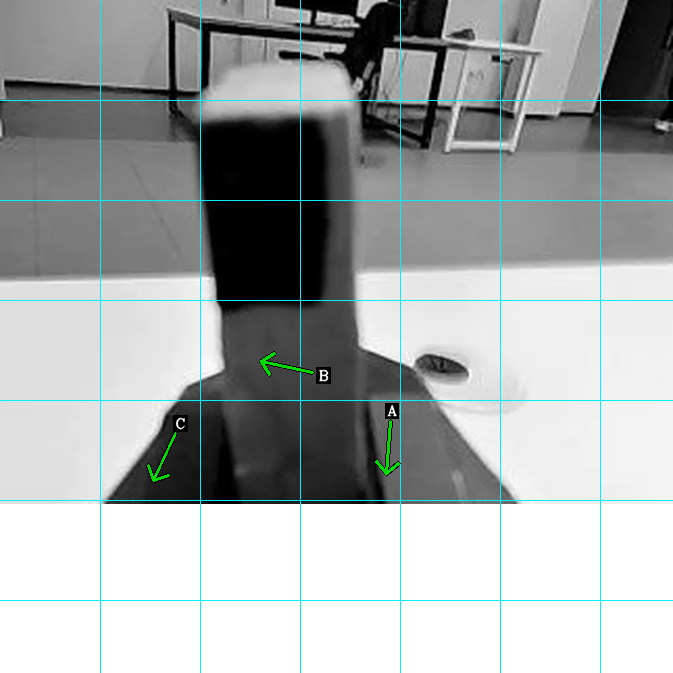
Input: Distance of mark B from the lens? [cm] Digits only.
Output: 5.8
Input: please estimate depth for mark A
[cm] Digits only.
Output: 6.2
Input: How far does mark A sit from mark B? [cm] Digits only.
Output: 1.8
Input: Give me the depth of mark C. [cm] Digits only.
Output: 6.2
